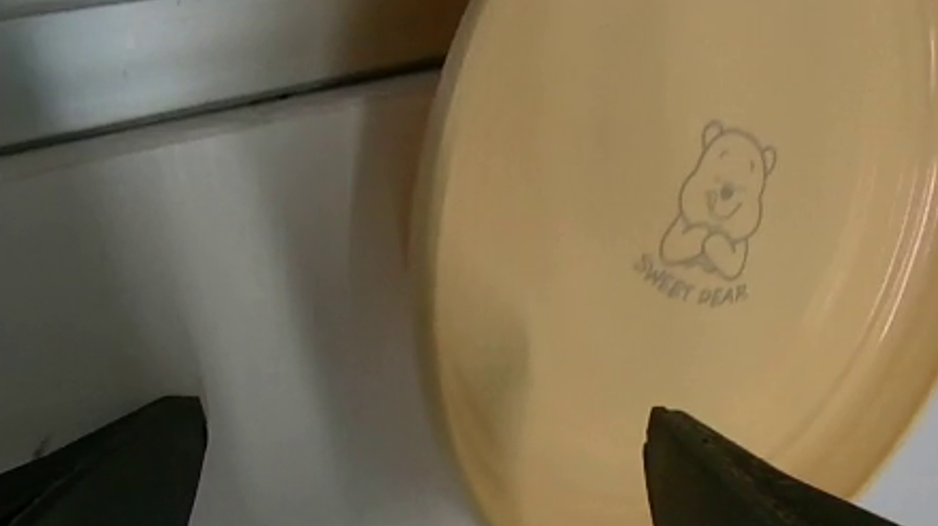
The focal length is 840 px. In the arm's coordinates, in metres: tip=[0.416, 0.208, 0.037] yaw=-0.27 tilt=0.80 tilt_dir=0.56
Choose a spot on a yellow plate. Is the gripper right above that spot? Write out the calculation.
Yellow plate: pixel (721, 162)
Spot straight below the gripper: (350, 380)
Error right in the picture ≈ 0.102 m
Error up in the picture ≈ 0.037 m
Picture right, in the arm's axes = (cos(yaw), sin(yaw)) = (cos(-0.27), sin(-0.27)) = (0.964, -0.267)
Picture up, in the arm's axes = (-sin(yaw), cos(yaw)) = (0.267, 0.964)
Move = error right × picture right + error up × picture up = 0.102 × (0.964, -0.267) + 0.037 × (0.267, 0.964) = (0.108, 0.008) m
Goal = tip + move = (0.416, 0.208) + (0.108, 0.008) = (0.524, 0.216) m
Distance to move = √(0.108² + 0.008²) = 0.108 m
Lined up (within 0.02 m)? 0.108 ≥ 0.02, so no
